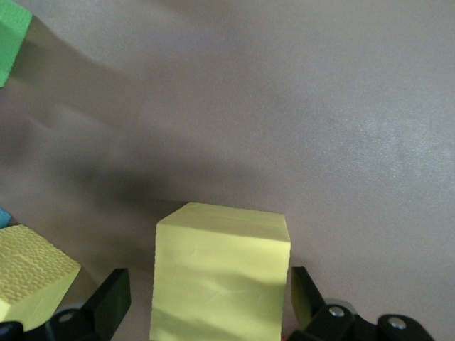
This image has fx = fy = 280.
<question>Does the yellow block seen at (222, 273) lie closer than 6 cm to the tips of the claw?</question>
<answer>yes</answer>
